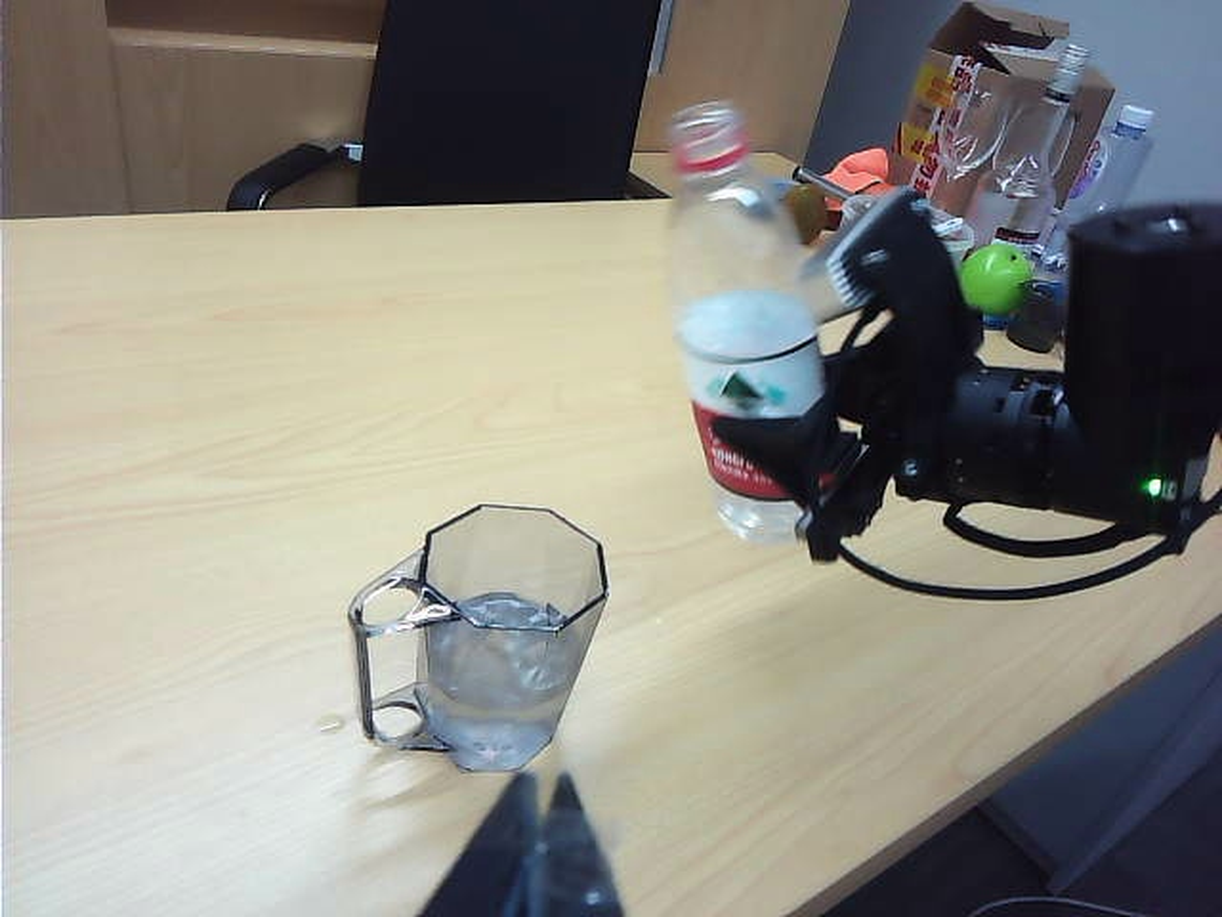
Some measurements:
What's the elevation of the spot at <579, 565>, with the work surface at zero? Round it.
0.09 metres
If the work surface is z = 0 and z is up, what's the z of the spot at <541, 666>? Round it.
0.08 metres
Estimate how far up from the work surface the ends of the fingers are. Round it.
0.27 metres
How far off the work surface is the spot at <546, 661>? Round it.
0.08 metres
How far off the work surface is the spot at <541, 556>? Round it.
0.08 metres
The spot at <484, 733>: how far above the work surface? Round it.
0.03 metres
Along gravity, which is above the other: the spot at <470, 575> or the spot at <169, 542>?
The spot at <470, 575>
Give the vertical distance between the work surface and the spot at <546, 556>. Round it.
0.08 metres
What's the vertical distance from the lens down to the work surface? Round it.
0.35 metres
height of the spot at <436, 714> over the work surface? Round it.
0.03 metres
